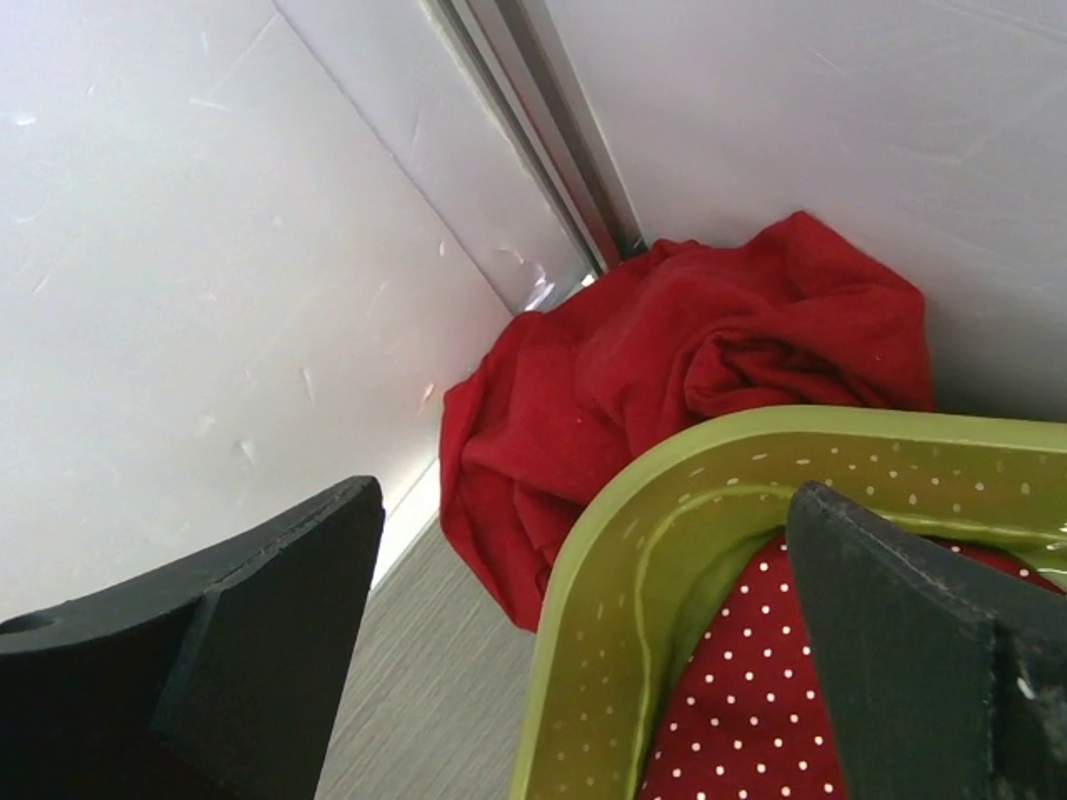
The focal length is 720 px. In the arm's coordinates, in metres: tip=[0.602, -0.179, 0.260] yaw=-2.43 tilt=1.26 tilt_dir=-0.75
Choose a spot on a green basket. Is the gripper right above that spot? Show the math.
Green basket: pixel (629, 567)
Going straight down, the gripper lands at: (716, 599)
Offset right in the picture ≈ -0.016 m
Offset up in the picture ≈ 0.002 m
Picture right, in the arm's axes = (cos(yaw), sin(yaw)) = (cos(-2.43), sin(-2.43)) = (-0.757, -0.653)
Picture up, in the arm's axes = (-sin(yaw), cos(yaw)) = (0.653, -0.757)
Move = offset right × picture right + offset up × picture up = -0.016 × (-0.757, -0.653) + 0.002 × (0.653, -0.757) = (0.013, 0.009) m
New position = tip + move = (0.602, -0.179) + (0.013, 0.009) = (0.615, -0.170) m
Distance to move = √(0.013² + 0.009²) = 0.016 m
Lined up (within 0.02 m)? 0.016 < 0.02, so yes
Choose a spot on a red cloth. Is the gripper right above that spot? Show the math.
Red cloth: pixel (646, 384)
Going straight down, the gripper lands at: (716, 599)
Offset right in the picture ≈ -0.013 m
Offset up in the picture ≈ 0.077 m
Picture right, in the arm's axes = (cos(yaw), sin(yaw)) = (cos(-2.43), sin(-2.43)) = (-0.757, -0.653)
Picture up, in the arm's axes = (-sin(yaw), cos(yaw)) = (0.653, -0.757)
Move = offset right × picture right + offset up × picture up = -0.013 × (-0.757, -0.653) + 0.077 × (0.653, -0.757) = (0.060, -0.050) m
New position = tip + move = (0.602, -0.179) + (0.060, -0.050) = (0.662, -0.229) m
Distance to move = √(0.060² + (-0.050)²) = 0.078 m
Lined up (within 0.02 m)? 0.078 ≥ 0.02, so no
